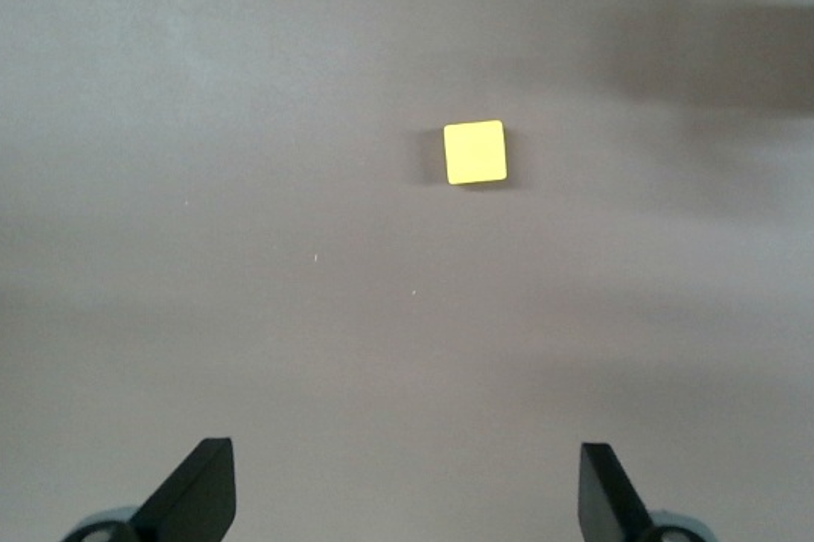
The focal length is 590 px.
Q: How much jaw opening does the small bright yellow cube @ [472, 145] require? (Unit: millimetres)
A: 48 millimetres
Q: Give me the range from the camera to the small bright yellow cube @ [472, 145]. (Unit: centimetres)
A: 49.3 centimetres
